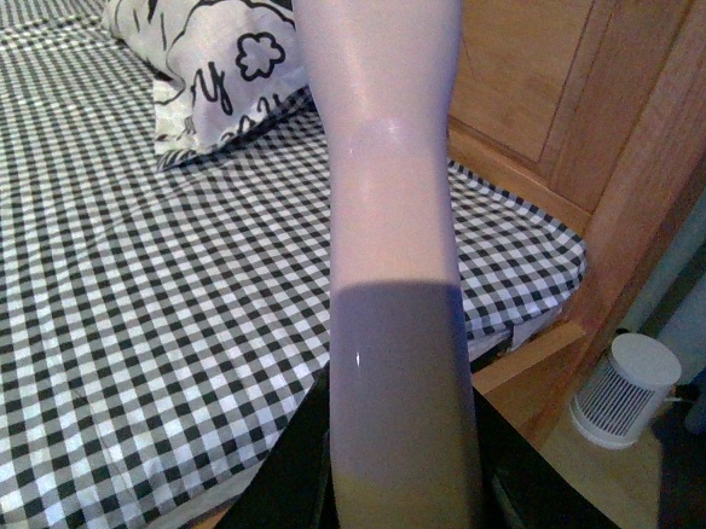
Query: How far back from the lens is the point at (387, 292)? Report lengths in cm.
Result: Approximately 7.8 centimetres
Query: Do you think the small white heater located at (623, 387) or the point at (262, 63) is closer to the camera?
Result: The point at (262, 63)
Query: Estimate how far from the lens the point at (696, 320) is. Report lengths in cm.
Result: Approximately 97.7 centimetres
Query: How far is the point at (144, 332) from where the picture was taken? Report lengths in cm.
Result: Approximately 40.5 centimetres
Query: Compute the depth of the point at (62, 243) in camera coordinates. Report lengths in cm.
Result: Approximately 48.6 centimetres
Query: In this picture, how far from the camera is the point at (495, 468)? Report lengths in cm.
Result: Approximately 6.9 centimetres
